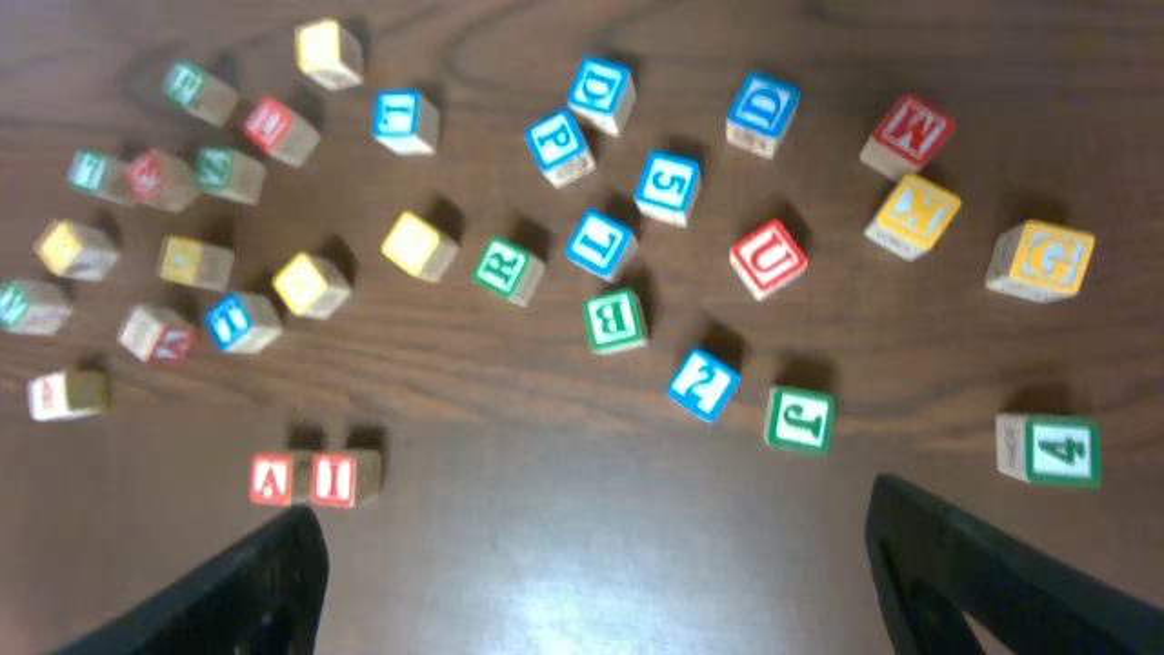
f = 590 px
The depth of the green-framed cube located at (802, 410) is 0.305 meters.
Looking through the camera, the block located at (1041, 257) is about 0.284 meters away.
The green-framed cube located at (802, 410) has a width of 0.033 meters.
